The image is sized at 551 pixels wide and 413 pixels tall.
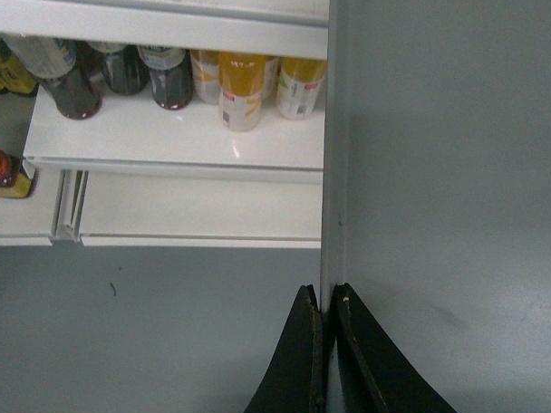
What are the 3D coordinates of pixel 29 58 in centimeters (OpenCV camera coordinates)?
(-29.8, -18.0, 45.9)

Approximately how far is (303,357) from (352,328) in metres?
0.01

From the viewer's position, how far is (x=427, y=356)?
10.2cm

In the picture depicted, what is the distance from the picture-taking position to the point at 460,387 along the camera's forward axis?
9.7cm

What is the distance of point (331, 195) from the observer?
0.404 feet

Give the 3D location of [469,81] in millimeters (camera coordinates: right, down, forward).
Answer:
(64, -42, 120)

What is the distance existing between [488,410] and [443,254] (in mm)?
48

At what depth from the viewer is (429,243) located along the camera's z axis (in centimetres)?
10.4

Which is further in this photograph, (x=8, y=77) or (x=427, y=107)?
(x=8, y=77)

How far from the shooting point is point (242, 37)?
317 mm

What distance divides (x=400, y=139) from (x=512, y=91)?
0.161ft

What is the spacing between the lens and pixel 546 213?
11.9cm

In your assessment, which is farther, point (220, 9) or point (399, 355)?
point (220, 9)

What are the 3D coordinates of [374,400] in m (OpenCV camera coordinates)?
(0.018, 0.035, 0.064)

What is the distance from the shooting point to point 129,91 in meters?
0.61

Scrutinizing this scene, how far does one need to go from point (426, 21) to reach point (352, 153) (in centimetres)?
5.7

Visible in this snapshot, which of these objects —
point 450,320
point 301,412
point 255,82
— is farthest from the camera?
point 255,82

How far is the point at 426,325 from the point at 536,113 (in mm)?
86

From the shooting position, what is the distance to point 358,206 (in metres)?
0.12

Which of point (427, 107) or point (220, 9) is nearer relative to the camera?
point (427, 107)

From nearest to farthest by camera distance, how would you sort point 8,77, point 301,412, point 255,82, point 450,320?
point 301,412
point 450,320
point 255,82
point 8,77

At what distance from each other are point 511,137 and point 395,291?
0.212 feet

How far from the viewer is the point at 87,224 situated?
2.663 feet
